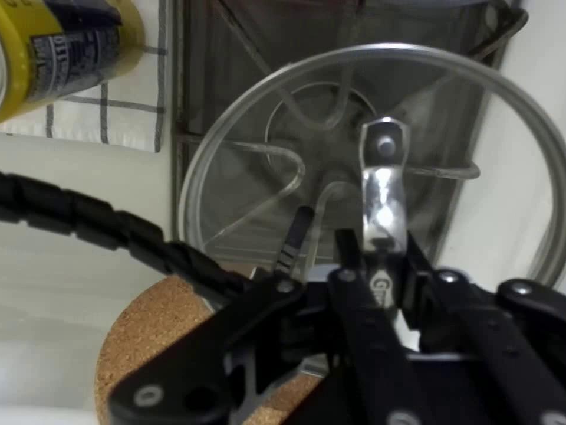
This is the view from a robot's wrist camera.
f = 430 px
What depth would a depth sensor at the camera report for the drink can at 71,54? The camera is 19.2 cm from the drink can at 71,54.
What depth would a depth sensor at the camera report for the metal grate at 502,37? The camera is 25.7 cm from the metal grate at 502,37.
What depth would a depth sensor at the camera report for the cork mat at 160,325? The camera is 29.4 cm from the cork mat at 160,325.
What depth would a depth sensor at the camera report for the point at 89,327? The camera is 38.8 cm from the point at 89,327.
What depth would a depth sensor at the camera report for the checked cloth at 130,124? The camera is 30.5 cm from the checked cloth at 130,124.
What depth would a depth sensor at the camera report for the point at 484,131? The camera is 31.3 cm from the point at 484,131.
